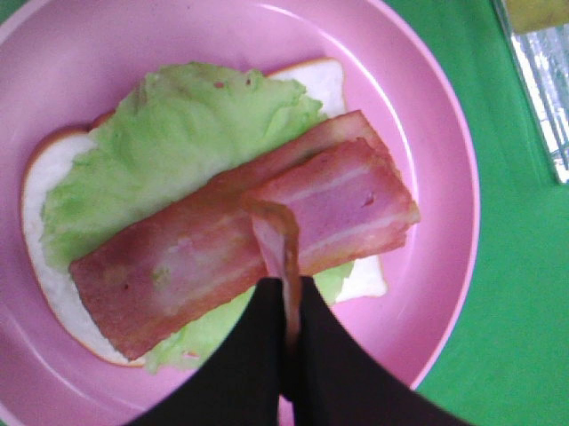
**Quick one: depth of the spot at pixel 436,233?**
Roughly 21.1 centimeters.

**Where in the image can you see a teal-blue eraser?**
I can't see the teal-blue eraser here.

